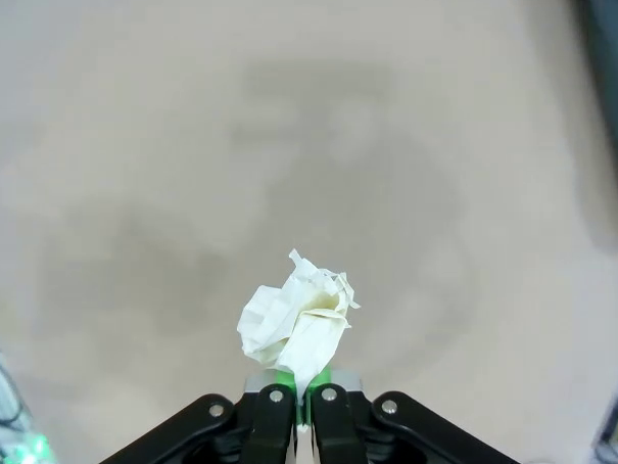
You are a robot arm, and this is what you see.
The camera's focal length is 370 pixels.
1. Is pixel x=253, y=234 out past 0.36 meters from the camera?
no
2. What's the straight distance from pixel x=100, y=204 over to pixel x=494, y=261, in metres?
0.251
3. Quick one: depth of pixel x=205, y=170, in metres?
0.199
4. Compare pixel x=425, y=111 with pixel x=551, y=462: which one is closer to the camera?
pixel x=425, y=111
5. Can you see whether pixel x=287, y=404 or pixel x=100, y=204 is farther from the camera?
pixel x=100, y=204
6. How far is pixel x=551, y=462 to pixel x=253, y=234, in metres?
0.399
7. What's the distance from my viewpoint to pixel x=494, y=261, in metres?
0.221
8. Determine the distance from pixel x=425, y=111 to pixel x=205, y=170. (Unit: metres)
0.127
